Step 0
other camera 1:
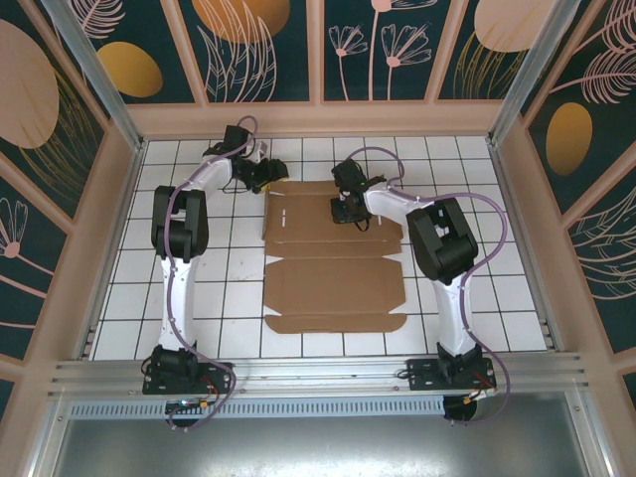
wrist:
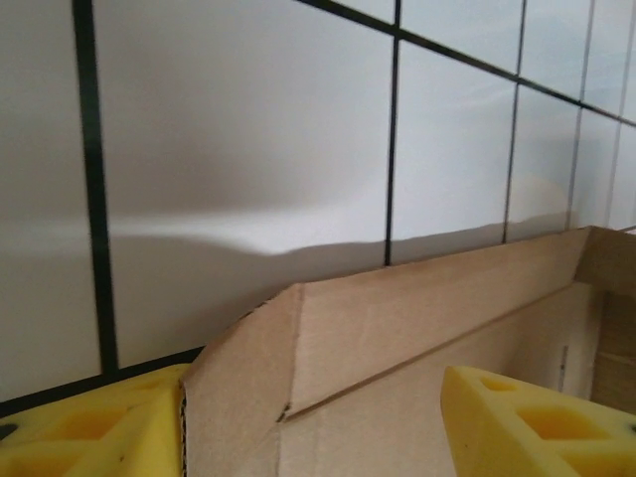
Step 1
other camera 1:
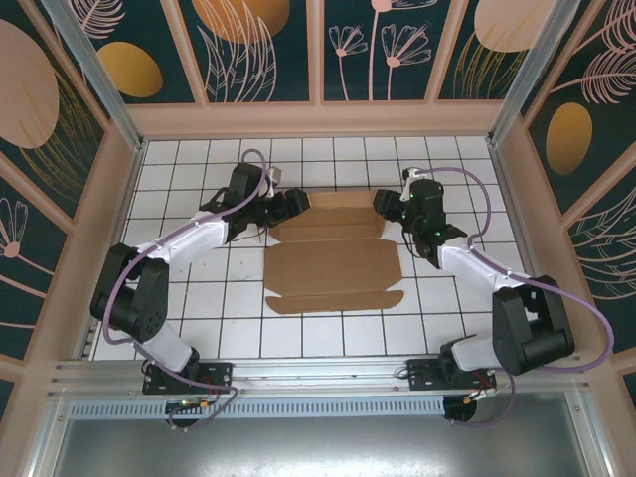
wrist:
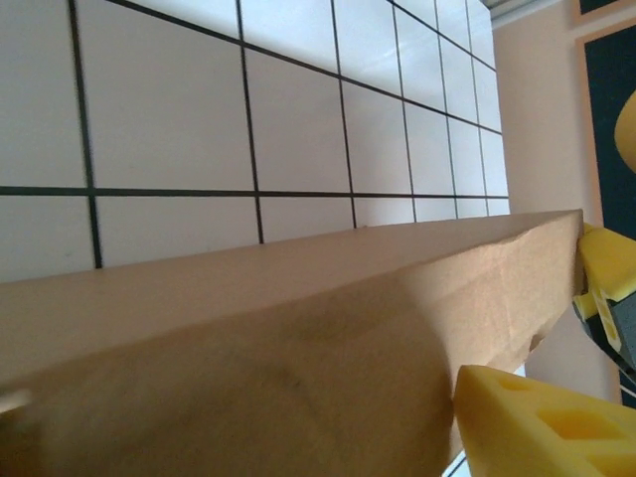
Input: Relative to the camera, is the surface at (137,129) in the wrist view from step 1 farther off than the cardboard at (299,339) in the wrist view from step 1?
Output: yep
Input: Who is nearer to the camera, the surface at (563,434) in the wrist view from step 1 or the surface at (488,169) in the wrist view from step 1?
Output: Of the surface at (563,434) in the wrist view from step 1 and the surface at (488,169) in the wrist view from step 1, the lower depth value goes to the surface at (563,434) in the wrist view from step 1.
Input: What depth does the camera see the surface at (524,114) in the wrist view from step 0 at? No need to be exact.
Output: The z-distance from the camera to the surface at (524,114) in the wrist view from step 0 is 21 cm.
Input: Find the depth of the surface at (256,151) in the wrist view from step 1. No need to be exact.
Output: The surface at (256,151) in the wrist view from step 1 has a depth from the camera of 26 cm.
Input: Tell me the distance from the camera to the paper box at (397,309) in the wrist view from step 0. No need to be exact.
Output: The distance from the camera to the paper box at (397,309) in the wrist view from step 0 is 15 cm.
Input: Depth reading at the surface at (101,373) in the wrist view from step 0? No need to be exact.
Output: The depth of the surface at (101,373) in the wrist view from step 0 is 9 cm.
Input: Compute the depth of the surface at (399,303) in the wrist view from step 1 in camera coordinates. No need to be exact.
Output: The distance between the camera and the surface at (399,303) in the wrist view from step 1 comes out to 8 cm.
